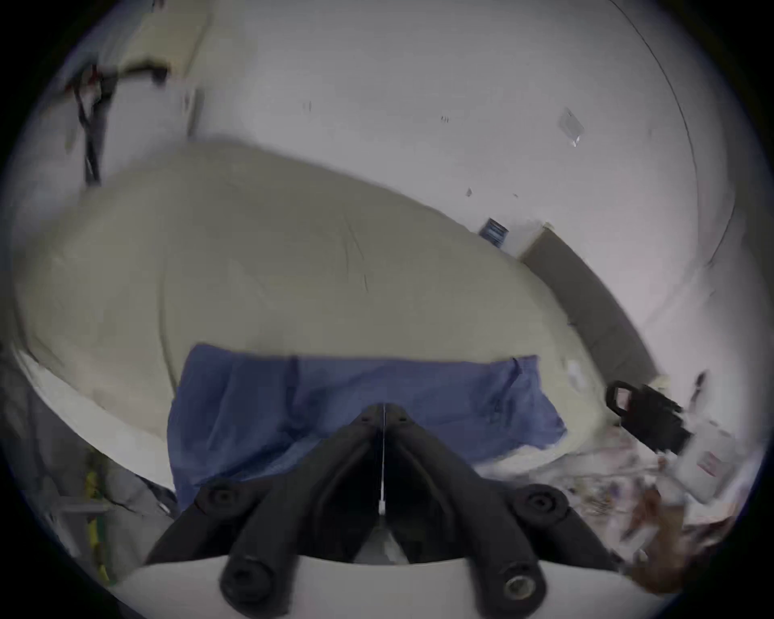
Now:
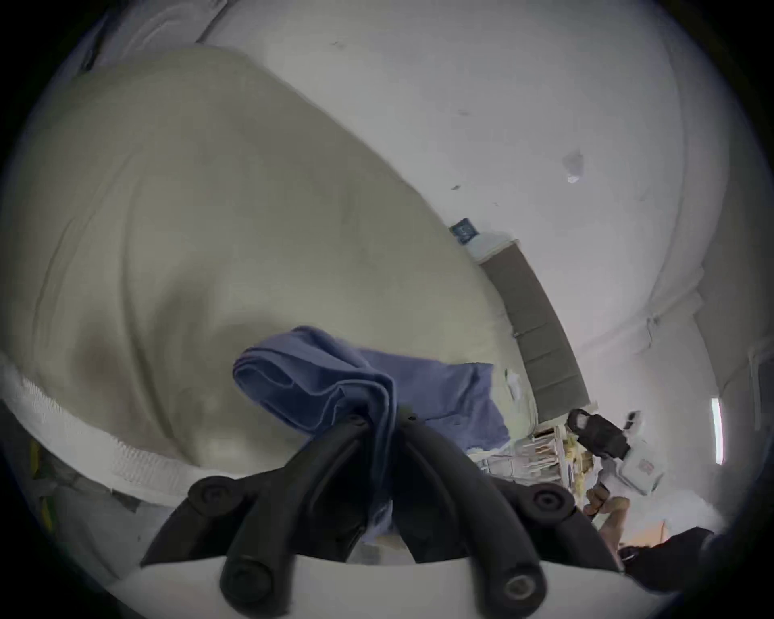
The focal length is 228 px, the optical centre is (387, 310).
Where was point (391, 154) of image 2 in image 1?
[399, 179]
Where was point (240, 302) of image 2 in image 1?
[261, 332]
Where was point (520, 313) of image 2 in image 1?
[570, 299]
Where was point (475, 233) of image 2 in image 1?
[505, 231]
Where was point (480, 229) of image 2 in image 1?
[507, 224]
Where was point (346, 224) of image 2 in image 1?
[356, 253]
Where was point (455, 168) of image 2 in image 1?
[463, 173]
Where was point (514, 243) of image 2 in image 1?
[546, 228]
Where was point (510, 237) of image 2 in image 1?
[540, 223]
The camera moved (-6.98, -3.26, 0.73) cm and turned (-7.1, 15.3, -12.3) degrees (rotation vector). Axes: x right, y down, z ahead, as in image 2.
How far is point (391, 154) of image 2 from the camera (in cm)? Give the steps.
Same point in image 1: (399, 179)
Lens distortion: too large to triangulate
Estimated depth ≈ 97.2 cm
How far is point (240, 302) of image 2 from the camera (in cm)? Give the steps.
Same point in image 1: (261, 332)
Lens distortion: too large to triangulate
Estimated depth ≈ 19.4 cm
